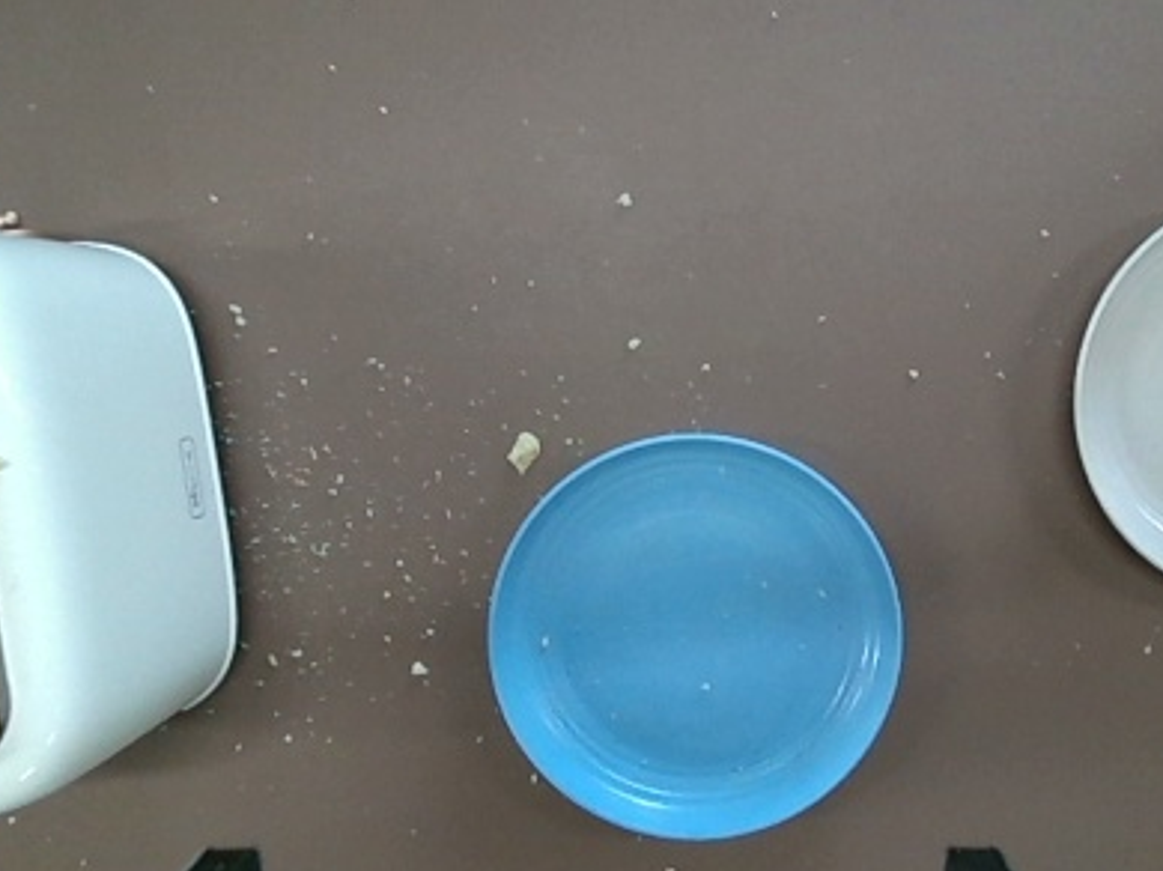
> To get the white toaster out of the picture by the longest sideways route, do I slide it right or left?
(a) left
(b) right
b
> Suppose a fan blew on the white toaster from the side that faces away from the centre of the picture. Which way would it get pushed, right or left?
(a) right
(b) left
a
